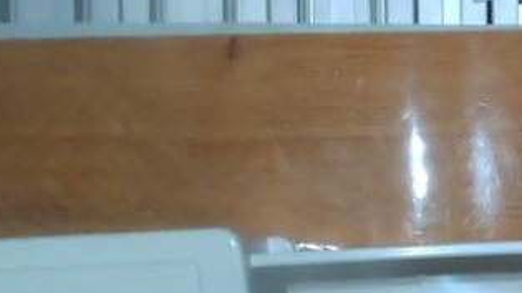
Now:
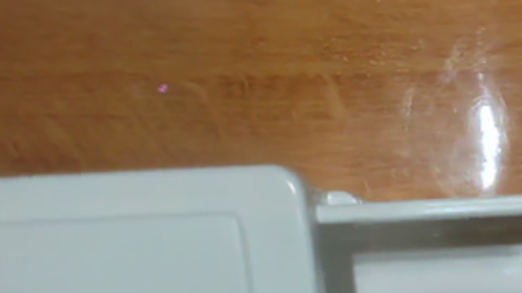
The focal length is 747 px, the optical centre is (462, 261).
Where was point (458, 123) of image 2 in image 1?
[380, 177]
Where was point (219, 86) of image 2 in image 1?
[186, 147]
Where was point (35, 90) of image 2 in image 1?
[34, 149]
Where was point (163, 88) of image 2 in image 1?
[140, 148]
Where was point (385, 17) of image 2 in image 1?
[321, 93]
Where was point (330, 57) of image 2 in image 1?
[277, 124]
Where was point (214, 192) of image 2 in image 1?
[181, 249]
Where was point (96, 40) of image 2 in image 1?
[85, 109]
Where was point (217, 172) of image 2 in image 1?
[184, 236]
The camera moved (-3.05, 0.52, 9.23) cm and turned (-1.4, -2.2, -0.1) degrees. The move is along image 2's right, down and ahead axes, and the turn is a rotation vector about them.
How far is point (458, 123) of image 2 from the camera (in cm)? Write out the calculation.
Match in image 1: (380, 177)
Lens distortion: small
With the camera's turn undone = (380, 177) rotated by (1.4, 2.2, 0.1) degrees = (409, 159)
Shift in x = 409 - 458 = -49 px
Pixels from centre = 409 - 462 = -53 px
Depth = (focal length * move right - pixels from centre * move ahead) / shift = (747 * (-3.05) - (-53) * 9.23) / (-49) = (-2278.35 - (-489.19)) / (-49) = -1789.16 / (-49) = 36.5 cm
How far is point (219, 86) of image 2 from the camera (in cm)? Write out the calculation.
Match in image 1: (186, 147)
Lens distortion: small
With the camera's turn undone = (186, 147) rotated by (1.4, 2.2, 0.1) degrees = (217, 129)
Shift in y = 129 - 86 = 43 px
Pixels from centre = 129 - 261 = -132 px
Depth = (focal length * move down - pixels from centre * move ahead) / shift = (747 * 0.52 - (-132) * 9.23) / 43 = (388.44 - (-1218.36)) / 43 = 1606.8 / 43 = 37.4 cm
